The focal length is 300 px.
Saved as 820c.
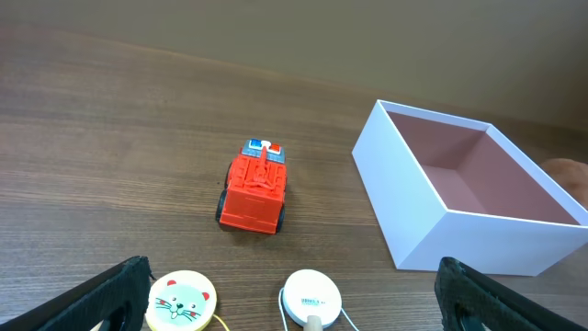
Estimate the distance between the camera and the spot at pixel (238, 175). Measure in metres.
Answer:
0.250 m.
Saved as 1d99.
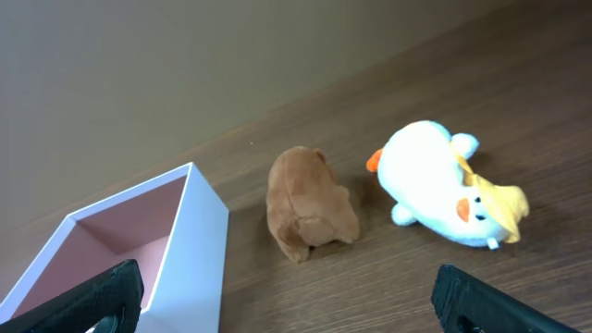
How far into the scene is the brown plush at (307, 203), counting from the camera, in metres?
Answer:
0.260 m.
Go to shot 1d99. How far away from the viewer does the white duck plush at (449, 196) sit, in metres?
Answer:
0.238 m.
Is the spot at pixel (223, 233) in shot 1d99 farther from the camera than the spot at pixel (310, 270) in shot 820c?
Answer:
Yes.
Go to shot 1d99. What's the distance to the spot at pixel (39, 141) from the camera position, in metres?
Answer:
0.583 m.
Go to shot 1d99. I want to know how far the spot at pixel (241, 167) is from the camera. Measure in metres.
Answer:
0.481 m.
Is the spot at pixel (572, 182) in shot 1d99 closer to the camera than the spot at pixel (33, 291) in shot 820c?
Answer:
No.
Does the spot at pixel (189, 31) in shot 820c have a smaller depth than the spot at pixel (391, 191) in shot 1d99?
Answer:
No.
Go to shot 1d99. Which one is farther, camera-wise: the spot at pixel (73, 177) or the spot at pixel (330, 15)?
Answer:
The spot at pixel (73, 177).
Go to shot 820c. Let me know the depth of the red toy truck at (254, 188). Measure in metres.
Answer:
0.245 m.
